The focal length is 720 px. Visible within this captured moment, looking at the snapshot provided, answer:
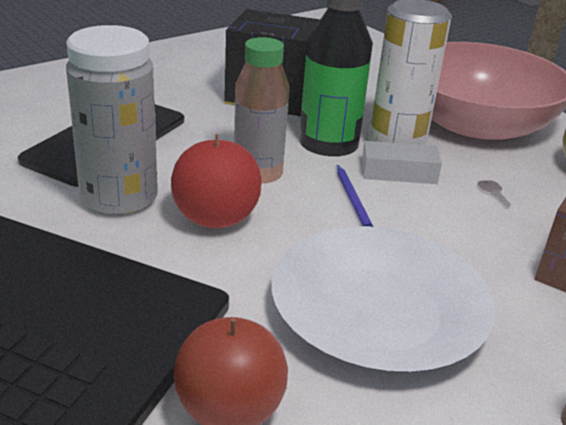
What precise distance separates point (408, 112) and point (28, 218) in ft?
1.074

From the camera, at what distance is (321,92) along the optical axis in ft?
2.053

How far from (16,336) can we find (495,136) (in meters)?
0.460

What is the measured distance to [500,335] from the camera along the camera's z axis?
471mm

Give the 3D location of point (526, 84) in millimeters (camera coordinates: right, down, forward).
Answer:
(254, -133, 757)

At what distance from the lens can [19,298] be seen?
0.451 metres

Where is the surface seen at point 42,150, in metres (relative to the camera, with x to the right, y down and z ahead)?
(-0.208, -0.054, 0.618)

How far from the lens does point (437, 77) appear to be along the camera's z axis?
0.621 m

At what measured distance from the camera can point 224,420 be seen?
36.4 cm

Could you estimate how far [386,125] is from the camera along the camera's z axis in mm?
641

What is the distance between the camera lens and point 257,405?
0.365 meters

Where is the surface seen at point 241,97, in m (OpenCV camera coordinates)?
(-0.033, -0.091, 0.573)

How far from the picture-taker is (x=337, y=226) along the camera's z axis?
0.564 metres

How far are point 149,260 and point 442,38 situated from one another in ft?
0.990

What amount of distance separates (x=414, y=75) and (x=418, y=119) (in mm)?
42

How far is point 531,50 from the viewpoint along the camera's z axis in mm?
2501
